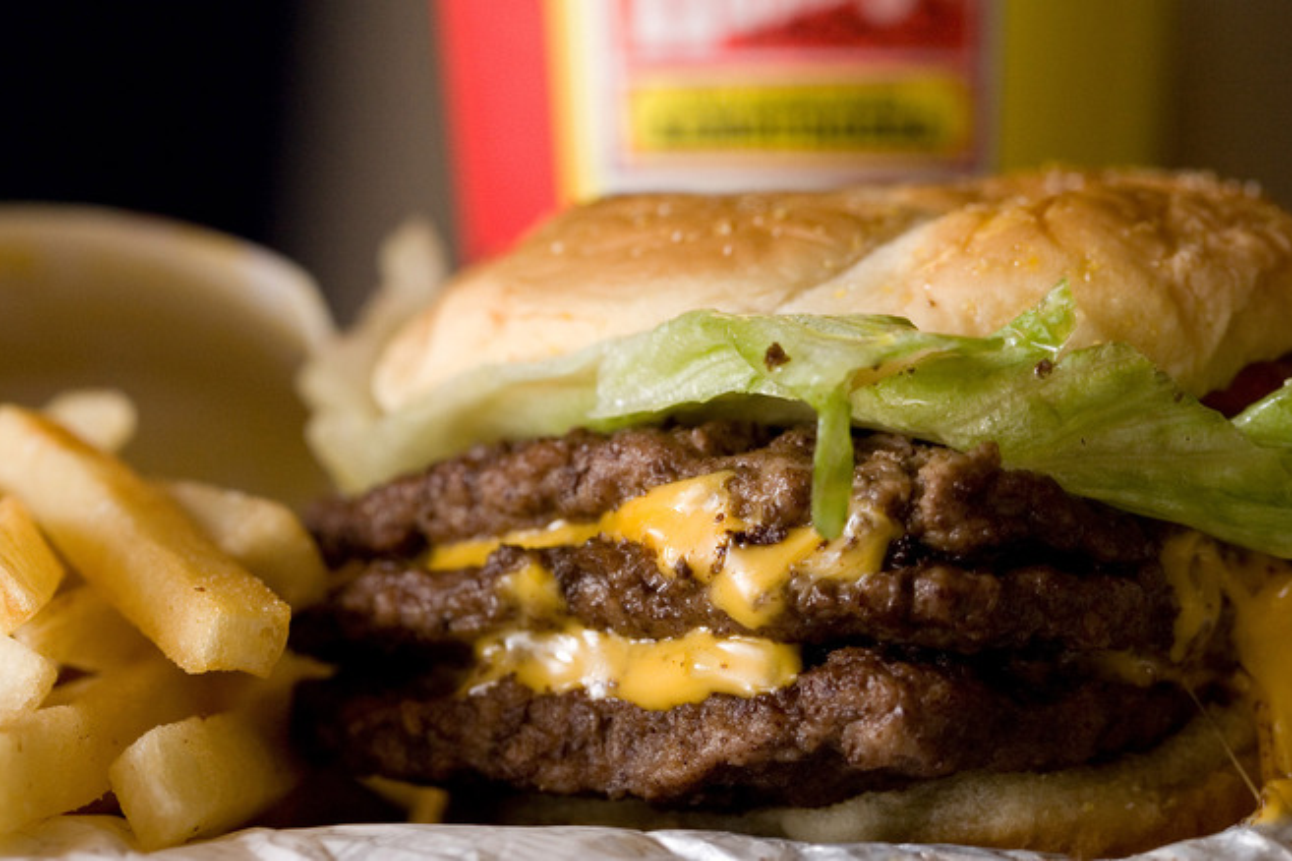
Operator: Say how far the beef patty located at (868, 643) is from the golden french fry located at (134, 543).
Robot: about 8.8 centimeters
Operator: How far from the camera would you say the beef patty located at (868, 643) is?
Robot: about 24.7 centimeters
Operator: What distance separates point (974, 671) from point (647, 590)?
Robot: about 3.8 centimeters
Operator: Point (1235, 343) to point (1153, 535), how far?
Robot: about 2.7 centimeters
